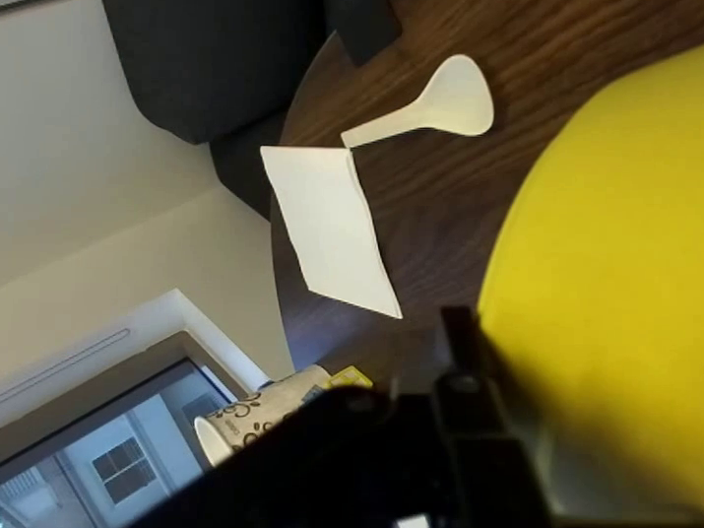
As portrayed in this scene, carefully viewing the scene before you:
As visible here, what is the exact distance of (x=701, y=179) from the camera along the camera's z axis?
4.63 inches

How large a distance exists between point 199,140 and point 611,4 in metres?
1.569

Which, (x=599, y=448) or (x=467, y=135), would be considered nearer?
(x=599, y=448)

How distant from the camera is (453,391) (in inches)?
4.92

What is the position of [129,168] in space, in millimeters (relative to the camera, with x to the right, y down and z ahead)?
(-560, -239, 1829)

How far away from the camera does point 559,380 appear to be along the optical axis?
132mm

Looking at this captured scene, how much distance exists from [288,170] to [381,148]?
0.411 ft

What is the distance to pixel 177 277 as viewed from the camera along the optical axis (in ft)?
5.690

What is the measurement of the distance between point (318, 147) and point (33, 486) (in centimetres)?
131.2

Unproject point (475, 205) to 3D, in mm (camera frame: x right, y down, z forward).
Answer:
(65, -31, 382)

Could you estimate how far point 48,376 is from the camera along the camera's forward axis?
1.548 meters

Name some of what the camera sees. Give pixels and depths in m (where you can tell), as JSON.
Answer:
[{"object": "napkin", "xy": [335, 231], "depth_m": 0.519}, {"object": "cup", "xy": [261, 408], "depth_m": 0.600}, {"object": "spoon", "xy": [462, 99], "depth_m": 0.341}, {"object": "window", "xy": [11, 522]}]

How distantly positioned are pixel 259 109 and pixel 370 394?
1.635 m

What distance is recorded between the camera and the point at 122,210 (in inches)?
72.48

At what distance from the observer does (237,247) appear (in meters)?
1.836

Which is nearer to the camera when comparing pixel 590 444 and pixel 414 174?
pixel 590 444

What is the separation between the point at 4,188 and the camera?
164.2 cm

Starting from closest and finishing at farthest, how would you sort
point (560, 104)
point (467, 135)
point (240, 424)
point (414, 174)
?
point (560, 104), point (467, 135), point (414, 174), point (240, 424)
